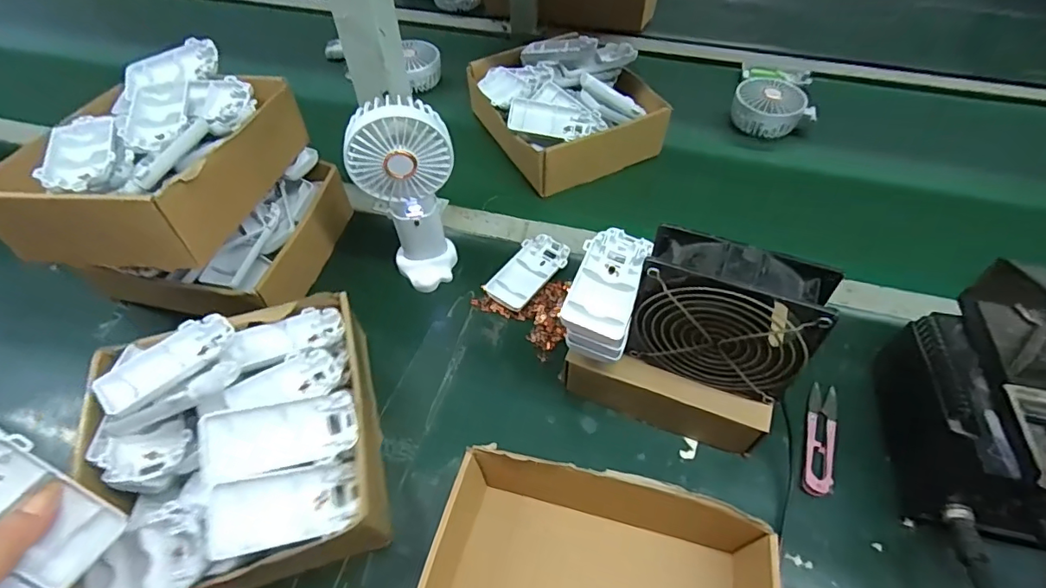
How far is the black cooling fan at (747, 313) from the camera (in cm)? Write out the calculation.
Endpoints: (642, 269), (835, 324)
Actual span ≈ 14.7 cm
Apparent span = √((835 − 642)² + (324 − 269)²) = 201 px
Focal length ≈ 520 px
Distance from the camera = focal length × actual span / apparent span = 520 × 14.7 / 201 = 38.0 cm
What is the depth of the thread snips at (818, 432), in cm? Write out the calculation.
Endpoints: (818, 383), (810, 495)
Actual span ≈ 9.4 cm
Apparent span = √((818 − 810)² + (495 − 383)²) = 112 px
Distance from the camera = focal length × actual span / apparent span = 520 × 9.4 / 112 = 43.6 cm
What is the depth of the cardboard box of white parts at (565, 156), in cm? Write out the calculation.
Endpoints: (471, 108), (672, 108)
Actual span ≈ 25.8 cm
Apparent span = 672 − 471 = 201 px
Distance from the camera = focal length × actual span / apparent span = 520 × 25.8 / 201 = 66.7 cm
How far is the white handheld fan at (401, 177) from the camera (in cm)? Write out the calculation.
Endpoints: (360, 106), (452, 278)
Actual span ≈ 18.0 cm
Apparent span = √((452 − 360)² + (278 − 106)²) = 195 px
Distance from the camera = focal length × actual span / apparent span = 520 × 18.0 / 195 = 48.0 cm
